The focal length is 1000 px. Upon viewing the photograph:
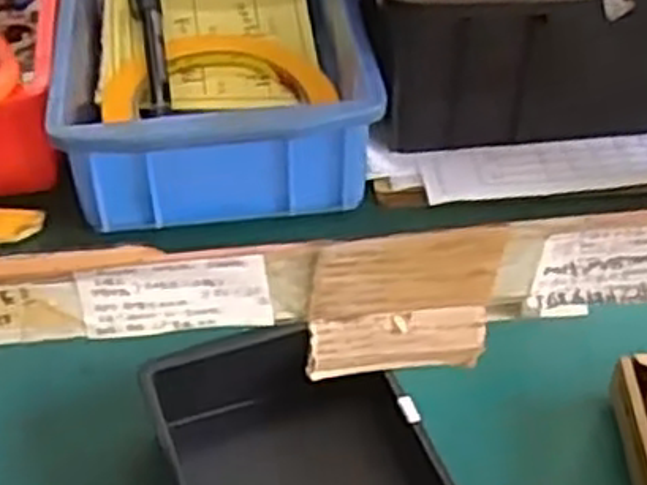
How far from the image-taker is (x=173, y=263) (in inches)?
16.70

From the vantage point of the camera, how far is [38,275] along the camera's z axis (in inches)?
16.55

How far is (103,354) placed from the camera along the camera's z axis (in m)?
0.970

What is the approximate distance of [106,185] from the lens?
0.401 meters

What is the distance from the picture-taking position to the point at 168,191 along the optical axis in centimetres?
40.9

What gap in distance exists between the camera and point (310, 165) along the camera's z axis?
16.04 inches

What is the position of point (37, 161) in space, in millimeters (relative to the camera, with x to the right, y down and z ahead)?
(-124, -35, 424)

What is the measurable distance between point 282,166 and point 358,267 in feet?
0.197

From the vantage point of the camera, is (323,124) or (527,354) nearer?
(323,124)

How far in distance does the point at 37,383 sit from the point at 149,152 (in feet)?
1.990

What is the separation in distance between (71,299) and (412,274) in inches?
5.97

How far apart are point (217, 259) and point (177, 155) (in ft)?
0.176

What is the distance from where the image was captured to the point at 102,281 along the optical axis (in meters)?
0.431

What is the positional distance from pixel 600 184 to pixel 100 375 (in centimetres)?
63.7

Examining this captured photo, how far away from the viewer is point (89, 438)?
2.930ft

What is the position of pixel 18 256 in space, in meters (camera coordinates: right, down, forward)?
(-0.130, 0.006, 0.414)

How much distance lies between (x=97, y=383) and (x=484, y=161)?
1.971ft

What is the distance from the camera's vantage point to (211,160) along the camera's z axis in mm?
401

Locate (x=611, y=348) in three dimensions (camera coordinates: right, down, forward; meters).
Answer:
(0.254, 0.095, 0.916)
